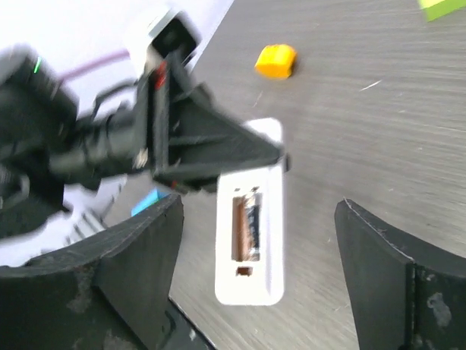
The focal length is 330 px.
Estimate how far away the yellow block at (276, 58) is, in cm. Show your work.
True size ≈ 5.4 cm
Endpoints: (271, 78), (280, 44)
Apparent size = sqrt((280 - 271)^2 + (78 - 44)^2) = 35 px
Distance = focal length * true size / apparent size = 330 * 5.4 / 35 = 50.9 cm
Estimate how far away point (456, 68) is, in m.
0.360
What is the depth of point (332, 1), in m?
0.534
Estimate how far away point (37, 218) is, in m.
0.277
